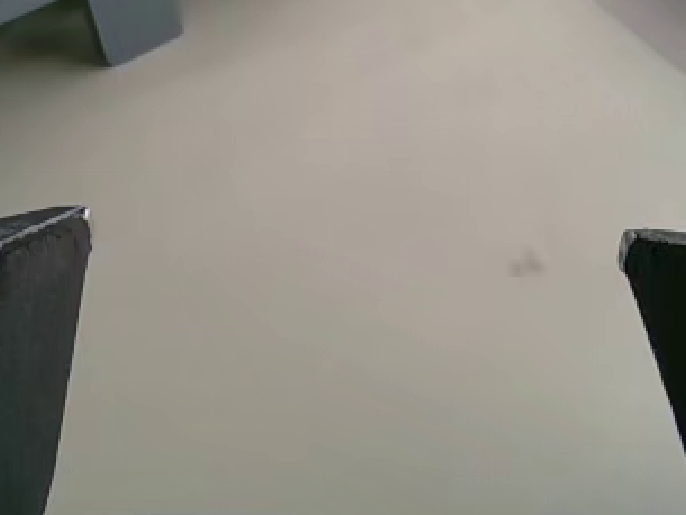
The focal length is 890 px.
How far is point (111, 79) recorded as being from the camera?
0.382m

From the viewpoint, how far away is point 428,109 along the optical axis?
350 mm

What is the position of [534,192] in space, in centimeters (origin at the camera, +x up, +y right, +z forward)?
(2.3, 6.6, 31.1)

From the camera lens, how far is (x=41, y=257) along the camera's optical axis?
85 millimetres

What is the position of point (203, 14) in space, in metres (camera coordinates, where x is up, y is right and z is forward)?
(0.116, -0.067, 0.414)

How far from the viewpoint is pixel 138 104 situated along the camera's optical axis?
0.368 metres

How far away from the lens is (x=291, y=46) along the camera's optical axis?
39.1cm

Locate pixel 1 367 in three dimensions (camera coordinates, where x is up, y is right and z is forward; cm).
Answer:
(-0.9, -2.8, 7.2)

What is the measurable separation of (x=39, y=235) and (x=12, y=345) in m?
0.013

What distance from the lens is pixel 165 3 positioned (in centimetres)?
37.7

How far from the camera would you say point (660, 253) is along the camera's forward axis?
0.325ft

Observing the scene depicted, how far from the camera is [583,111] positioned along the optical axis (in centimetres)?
34.2

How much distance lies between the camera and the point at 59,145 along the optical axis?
1.157 ft
